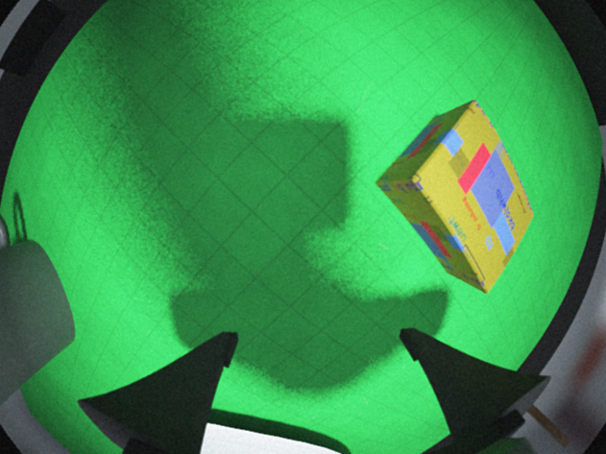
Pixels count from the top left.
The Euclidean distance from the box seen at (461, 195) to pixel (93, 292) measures 187 mm.
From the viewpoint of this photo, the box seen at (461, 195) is 62 mm away.
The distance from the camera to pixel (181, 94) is 79 mm.
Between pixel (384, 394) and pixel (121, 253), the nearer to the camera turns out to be pixel (121, 253).
